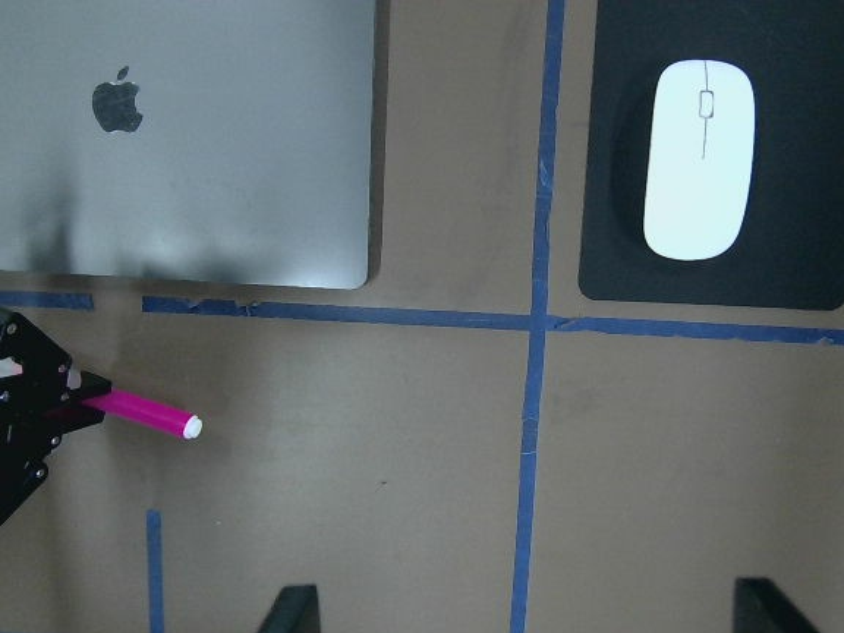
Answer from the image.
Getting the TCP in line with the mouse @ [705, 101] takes twelve centimetres to the right and eighteen centimetres up.
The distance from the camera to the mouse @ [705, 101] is thirty-eight centimetres.
